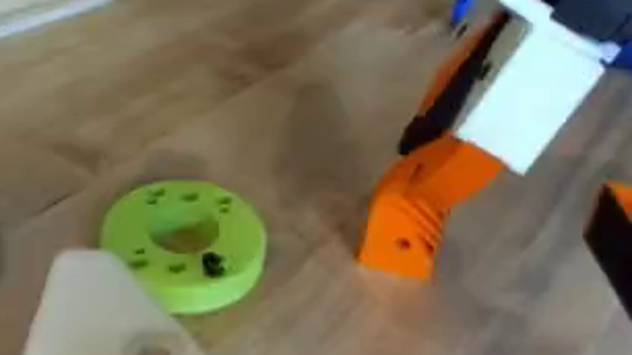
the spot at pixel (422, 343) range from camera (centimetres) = 38
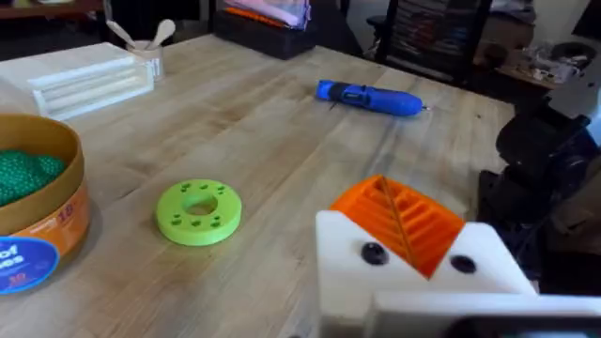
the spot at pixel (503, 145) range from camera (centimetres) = 38
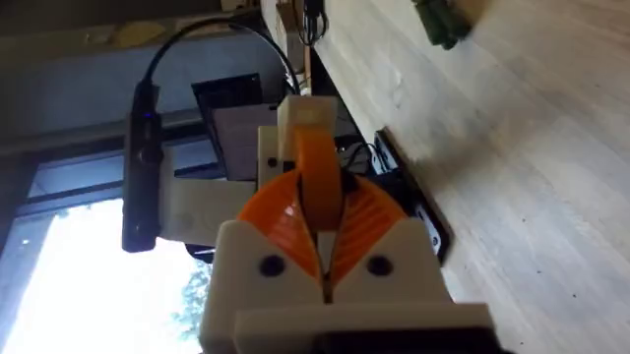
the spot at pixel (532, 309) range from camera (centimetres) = 28
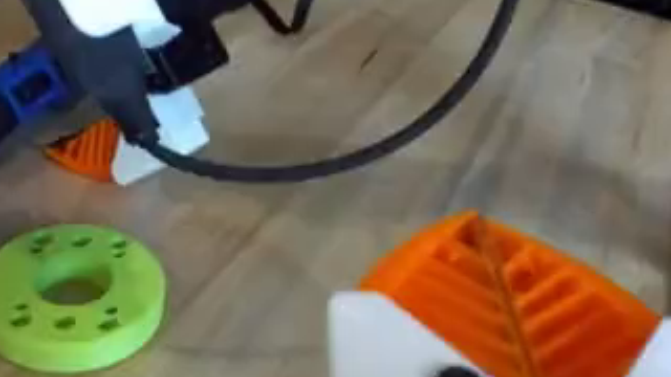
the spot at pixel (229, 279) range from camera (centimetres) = 41
